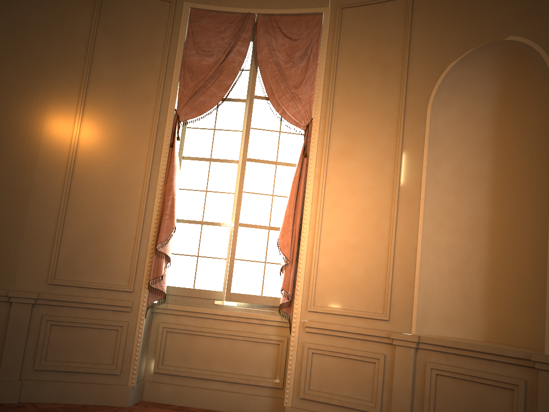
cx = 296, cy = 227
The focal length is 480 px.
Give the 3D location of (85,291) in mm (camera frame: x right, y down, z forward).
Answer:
(-1832, 547, 4130)

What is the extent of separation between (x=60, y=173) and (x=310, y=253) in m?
2.30

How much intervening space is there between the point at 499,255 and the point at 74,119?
3807 mm

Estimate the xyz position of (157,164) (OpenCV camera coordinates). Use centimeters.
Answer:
(-128, -58, 437)

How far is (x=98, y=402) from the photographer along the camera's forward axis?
13.2ft

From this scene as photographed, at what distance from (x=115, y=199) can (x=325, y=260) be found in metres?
1.96

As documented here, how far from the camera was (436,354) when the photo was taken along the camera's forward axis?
137 inches

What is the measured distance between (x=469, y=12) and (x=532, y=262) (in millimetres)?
2019

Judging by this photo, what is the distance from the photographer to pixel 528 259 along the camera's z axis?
3561mm

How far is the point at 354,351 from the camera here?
12.5 ft

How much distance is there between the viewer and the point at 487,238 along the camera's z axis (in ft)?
12.5

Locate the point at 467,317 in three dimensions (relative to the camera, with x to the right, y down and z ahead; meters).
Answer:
(1.36, 0.71, 3.78)

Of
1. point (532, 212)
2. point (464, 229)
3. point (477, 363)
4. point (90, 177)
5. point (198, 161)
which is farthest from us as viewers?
point (198, 161)

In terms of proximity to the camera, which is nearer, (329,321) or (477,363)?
(477,363)

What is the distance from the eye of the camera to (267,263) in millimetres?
4367

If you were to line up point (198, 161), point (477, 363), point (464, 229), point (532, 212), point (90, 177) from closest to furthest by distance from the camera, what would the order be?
point (477, 363)
point (532, 212)
point (464, 229)
point (90, 177)
point (198, 161)

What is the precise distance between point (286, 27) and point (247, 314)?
2.73 meters

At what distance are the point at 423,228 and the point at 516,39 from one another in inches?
60.4

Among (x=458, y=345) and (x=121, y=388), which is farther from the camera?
(x=121, y=388)

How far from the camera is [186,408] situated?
4.22 meters

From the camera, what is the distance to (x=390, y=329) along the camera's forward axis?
3.72 meters

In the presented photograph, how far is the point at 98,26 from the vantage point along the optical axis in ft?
14.4
